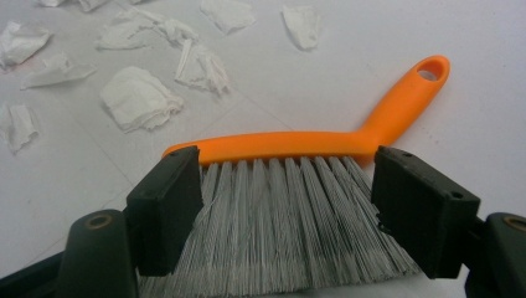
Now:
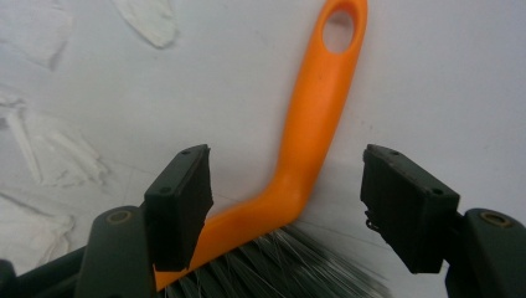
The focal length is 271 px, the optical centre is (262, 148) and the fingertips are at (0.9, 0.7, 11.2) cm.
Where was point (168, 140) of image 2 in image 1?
[280, 92]
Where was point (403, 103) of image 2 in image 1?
[465, 137]
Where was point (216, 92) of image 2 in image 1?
[328, 82]
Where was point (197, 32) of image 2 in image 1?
[329, 52]
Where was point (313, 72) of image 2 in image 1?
[406, 83]
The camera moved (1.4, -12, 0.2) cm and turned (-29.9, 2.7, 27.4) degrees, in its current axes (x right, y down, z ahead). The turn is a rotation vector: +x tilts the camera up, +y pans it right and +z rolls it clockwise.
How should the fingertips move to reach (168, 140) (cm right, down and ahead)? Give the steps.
Match in image 1: (280, 92)
Lens distortion: small
With the camera's turn undone = (280, 92) rotated by (29.9, -2.7, -27.4) degrees = (194, -85)
Shift in y = -85 − 140 = -225 px
Pixels from centre = -85 − 148 = -233 px
Depth = (focal length × move down − pixels from centre × move ahead) ÷ shift = (271 × (-12) − (-233) × 0.2) ÷ (-225) = (-3252 − (-46.6)) ÷ (-225) = -3205.4 ÷ (-225) = 14.2 cm
Right of the camera = (x − centre x) × depth ÷ focal length = (168 − 262) × 14.2 ÷ 271 = -4.9 cm
Down from the camera = (y − centre y) × depth ÷ focal length = (140 − 148) × 14.2 ÷ 271 = -0.4 cm
From the fingertips = (right, down, depth) − fingertips = (-4.9, -0.4, 14.2) − (0.9, 0.7, 11.2) = (-5.8, -1.1, 3.0) cm
Between the fingers? no
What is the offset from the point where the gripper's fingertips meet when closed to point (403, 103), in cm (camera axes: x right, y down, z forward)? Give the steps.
Match in image 1: (465, 137)
Lens distortion: small
With the camera's turn undone = (465, 137) rotated by (29.9, -2.7, -27.4) degrees = (428, -139)
Shift in y = -139 − 103 = -242 px
Pixels from centre = -139 − 148 = -287 px
Depth = (focal length × move down − pixels from centre × move ahead) ÷ shift = (271 × (-12) − (-287) × 0.2) ÷ (-242) = (-3252 − (-57.4)) ÷ (-242) = -3194.6 ÷ (-242) = 13.2 cm
Right of the camera = (x − centre x) × depth ÷ focal length = (403 − 262) × 13.2 ÷ 271 = 6.9 cm
Down from the camera = (y − centre y) × depth ÷ focal length = (103 − 148) × 13.2 ÷ 271 = -2.2 cm
From the fingertips = (right, down, depth) − fingertips = (6.9, -2.2, 13.2) − (0.9, 0.7, 11.2) = (6.0, -2.9, 2.0) cm
Between the fingers? no
